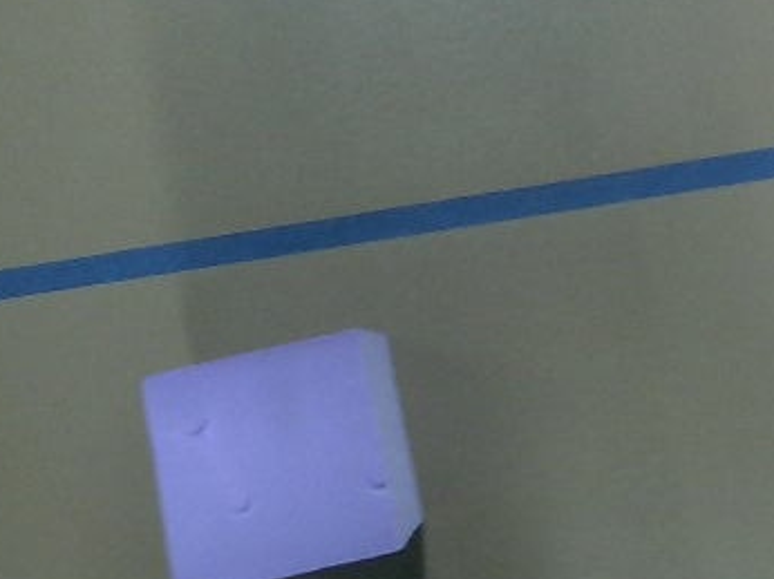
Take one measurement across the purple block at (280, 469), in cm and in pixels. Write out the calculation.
Physical span ≈ 6.0 cm
Edge pixels: (254, 353), (304, 571)
Span in the image = sqrt((304 - 254)^2 + (571 - 353)^2) = 224 px
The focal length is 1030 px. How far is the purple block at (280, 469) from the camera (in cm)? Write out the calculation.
Distance from the camera = focal length * physical span / span in the image = 1030 * 6.0 / 224 = 27.6 cm
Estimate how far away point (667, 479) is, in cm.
33.8
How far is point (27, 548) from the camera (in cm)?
33.8
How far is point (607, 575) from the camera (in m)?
0.334
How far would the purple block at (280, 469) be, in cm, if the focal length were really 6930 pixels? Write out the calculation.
Distance from the camera = focal length * physical span / span in the image = 6930 * 6.0 / 224 = 185.6 cm
